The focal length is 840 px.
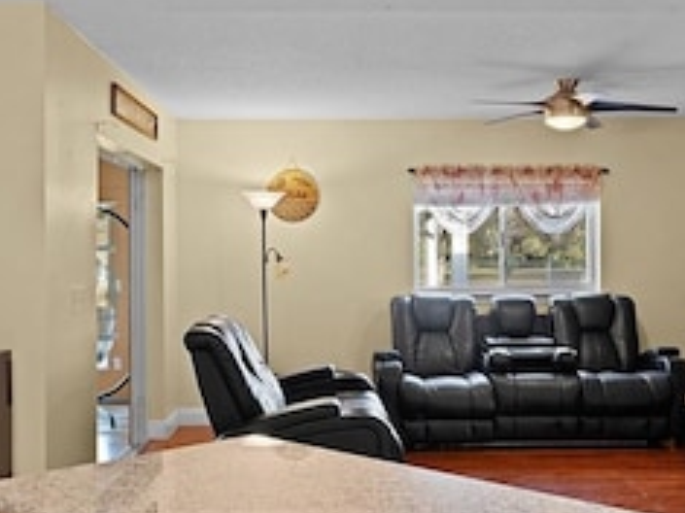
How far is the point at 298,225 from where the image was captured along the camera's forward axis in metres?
6.69

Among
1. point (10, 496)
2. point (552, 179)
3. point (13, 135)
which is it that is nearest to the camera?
point (10, 496)

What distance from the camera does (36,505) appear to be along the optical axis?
1.27 metres

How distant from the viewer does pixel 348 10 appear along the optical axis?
3.89 m

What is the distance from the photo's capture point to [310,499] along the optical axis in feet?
4.27

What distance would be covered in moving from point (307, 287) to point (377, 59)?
7.90 feet

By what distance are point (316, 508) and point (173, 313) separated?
17.6ft

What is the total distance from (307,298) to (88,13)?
3.28 metres

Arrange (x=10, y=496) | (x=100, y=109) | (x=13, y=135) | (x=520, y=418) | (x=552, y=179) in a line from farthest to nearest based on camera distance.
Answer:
(x=552, y=179), (x=520, y=418), (x=100, y=109), (x=13, y=135), (x=10, y=496)

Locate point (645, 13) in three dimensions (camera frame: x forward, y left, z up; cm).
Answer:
(391, -142, 113)

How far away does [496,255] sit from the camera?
22.3 ft

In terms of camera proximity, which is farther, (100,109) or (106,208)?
(106,208)

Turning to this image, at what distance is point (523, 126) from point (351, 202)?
1497 mm

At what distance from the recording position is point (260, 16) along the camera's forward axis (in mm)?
3972

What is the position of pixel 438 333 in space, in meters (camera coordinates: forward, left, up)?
(6.11, -0.71, -0.57)

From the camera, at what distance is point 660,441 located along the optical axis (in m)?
5.53

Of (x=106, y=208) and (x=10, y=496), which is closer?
(x=10, y=496)

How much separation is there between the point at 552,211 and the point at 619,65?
1.92m

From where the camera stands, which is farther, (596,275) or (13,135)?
(596,275)

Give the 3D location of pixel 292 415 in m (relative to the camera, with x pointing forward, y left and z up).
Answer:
(3.75, 0.22, -0.71)

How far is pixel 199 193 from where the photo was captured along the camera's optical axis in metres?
6.70

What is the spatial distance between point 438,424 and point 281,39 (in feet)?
8.71

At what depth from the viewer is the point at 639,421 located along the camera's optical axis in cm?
547
